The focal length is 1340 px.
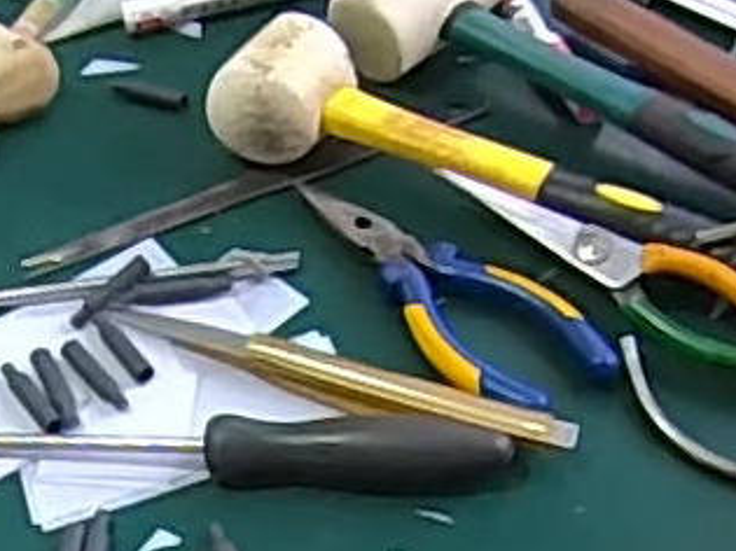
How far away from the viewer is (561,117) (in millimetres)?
592

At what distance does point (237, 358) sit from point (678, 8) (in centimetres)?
28.9

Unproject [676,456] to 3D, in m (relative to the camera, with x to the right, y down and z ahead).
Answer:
(0.107, 0.063, 0.466)

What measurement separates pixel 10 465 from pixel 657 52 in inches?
12.96

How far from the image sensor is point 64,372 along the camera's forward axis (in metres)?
0.502

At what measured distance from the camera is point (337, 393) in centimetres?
49.1

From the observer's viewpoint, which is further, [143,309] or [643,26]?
[643,26]

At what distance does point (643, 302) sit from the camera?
500 mm

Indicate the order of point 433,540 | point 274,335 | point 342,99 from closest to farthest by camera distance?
point 433,540 < point 274,335 < point 342,99

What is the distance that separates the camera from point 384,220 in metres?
0.543

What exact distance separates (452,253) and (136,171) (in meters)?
0.152

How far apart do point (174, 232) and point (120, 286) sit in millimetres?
38

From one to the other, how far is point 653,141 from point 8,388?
27.4 cm

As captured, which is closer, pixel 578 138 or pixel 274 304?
pixel 274 304

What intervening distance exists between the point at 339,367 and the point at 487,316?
0.198 feet

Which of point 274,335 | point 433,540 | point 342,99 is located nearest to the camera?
point 433,540

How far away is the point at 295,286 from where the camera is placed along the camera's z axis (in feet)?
1.744

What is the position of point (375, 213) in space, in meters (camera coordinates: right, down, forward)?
(0.003, -0.025, 0.547)

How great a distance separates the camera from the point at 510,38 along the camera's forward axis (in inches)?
23.57

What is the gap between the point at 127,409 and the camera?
49.5 centimetres

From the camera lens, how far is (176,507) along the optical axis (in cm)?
46.3

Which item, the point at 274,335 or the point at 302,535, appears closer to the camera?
the point at 302,535

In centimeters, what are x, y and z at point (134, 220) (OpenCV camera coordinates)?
(-9.9, -2.3, 56.5)
